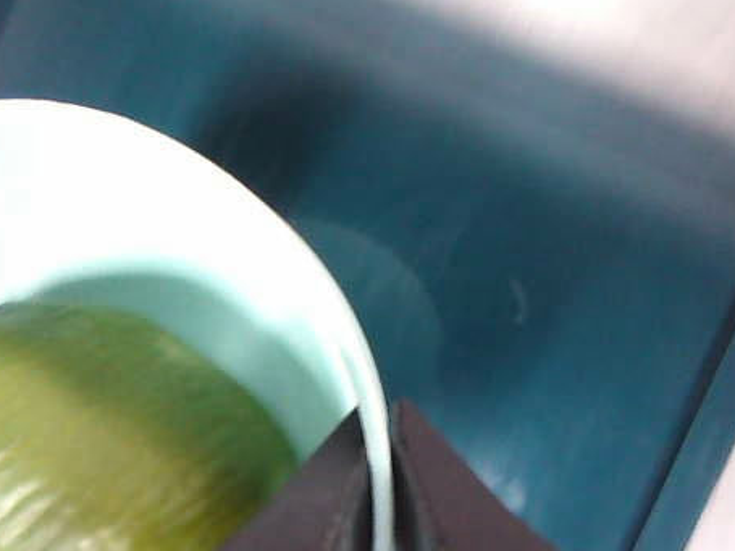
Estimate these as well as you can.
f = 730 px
Compute the norm of the vector from the teal bowl at (92, 206) to the dark tray at (577, 335).
Answer: 0.129 meters.
Out of the dark tray at (577, 335) and the teal bowl at (92, 206), which one is the farther away?
Answer: The dark tray.
Tell me how far it is between the green avocado at (76, 464) and point (289, 131).
Answer: 0.119 meters.
distance camera point (362, 264)
Answer: 0.208 meters.
What's the range from the camera to point (467, 330)?
Answer: 0.204 meters.
